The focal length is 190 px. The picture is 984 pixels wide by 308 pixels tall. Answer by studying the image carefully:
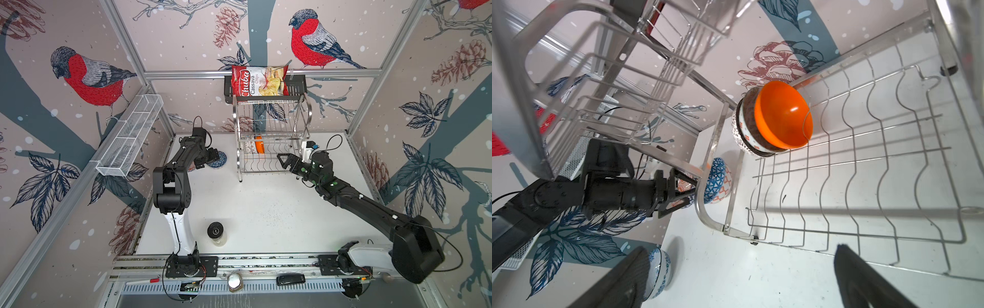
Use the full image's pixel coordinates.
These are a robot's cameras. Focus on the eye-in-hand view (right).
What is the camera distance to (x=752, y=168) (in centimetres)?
47.0

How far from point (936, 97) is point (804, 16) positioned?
0.28 meters

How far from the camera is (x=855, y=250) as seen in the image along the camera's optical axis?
24.8 cm

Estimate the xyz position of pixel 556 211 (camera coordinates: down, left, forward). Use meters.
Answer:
(0.083, 0.280, 0.300)

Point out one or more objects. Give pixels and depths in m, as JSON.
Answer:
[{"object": "patterned bowl", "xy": [745, 131], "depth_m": 0.306}, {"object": "orange bowl", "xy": [784, 118], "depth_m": 0.332}]

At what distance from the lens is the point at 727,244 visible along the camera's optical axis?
16.96 inches

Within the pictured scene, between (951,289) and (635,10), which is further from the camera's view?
(635,10)

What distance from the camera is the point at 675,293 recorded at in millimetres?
502

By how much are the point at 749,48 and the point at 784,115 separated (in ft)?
0.82

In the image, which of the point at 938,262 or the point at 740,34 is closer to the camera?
the point at 938,262

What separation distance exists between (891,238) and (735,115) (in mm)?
261

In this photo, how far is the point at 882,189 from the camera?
25.0 centimetres

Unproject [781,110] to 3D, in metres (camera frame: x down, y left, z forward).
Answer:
(-0.072, -0.077, 0.331)

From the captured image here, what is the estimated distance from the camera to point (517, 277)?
19.85 inches

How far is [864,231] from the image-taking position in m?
0.25

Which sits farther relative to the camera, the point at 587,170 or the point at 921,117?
the point at 587,170

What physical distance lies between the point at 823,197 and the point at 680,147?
0.67 metres

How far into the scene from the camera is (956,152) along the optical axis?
21.0cm
